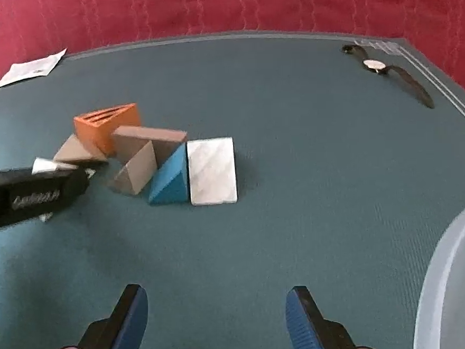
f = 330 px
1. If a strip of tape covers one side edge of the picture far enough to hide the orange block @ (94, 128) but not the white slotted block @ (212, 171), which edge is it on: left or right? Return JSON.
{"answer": "left"}
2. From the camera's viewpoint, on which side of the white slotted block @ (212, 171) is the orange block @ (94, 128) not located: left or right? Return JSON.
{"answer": "right"}
